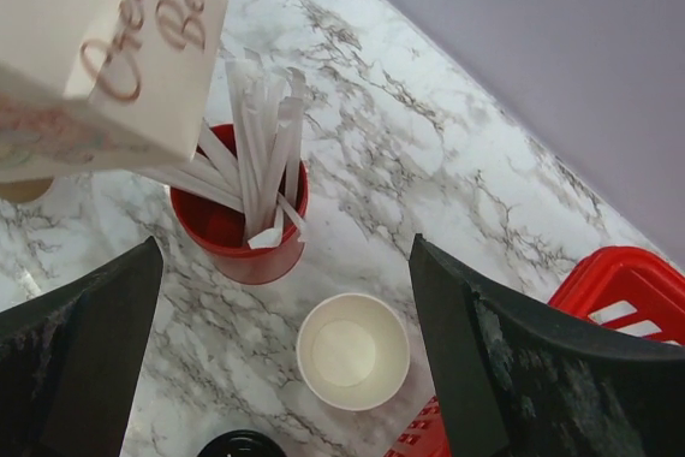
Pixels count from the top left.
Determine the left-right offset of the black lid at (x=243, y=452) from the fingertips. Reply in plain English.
Centering the tool tip on the black lid at (x=243, y=452) calls for a sideways translation of 0.046 metres left.
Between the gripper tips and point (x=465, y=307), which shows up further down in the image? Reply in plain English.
Point (x=465, y=307) is further down in the image.
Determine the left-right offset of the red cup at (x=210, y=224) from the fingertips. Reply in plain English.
Centering the tool tip on the red cup at (x=210, y=224) calls for a sideways translation of 0.082 metres left.
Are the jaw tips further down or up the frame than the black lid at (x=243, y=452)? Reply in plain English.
In the frame, the jaw tips appear further up.
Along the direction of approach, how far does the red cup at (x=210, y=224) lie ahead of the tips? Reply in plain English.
The axial distance from the jaws to the red cup at (x=210, y=224) is 0.189 metres.
